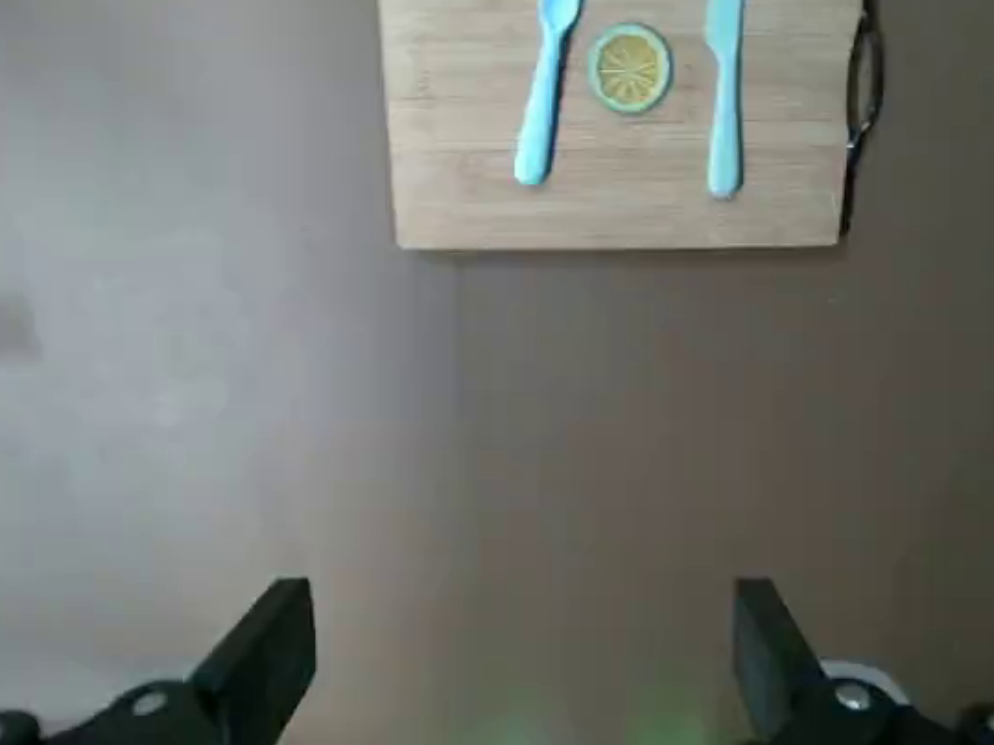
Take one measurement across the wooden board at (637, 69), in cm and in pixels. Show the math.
Actual span ≈ 32.8 cm
Edge pixels: (384, 69), (847, 69)
Apparent span = 847 - 384 = 463 px
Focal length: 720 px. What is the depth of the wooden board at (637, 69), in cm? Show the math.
Depth = focal length · actual span / apparent span = 720 · 32.8 / 463 = 51.0 cm
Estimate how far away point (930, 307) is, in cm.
55.8
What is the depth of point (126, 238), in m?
0.555
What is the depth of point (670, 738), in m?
0.685
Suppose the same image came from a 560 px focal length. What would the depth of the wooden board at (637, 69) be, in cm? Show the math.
Depth = focal length · actual span / apparent span = 560 · 32.8 / 463 = 39.7 cm
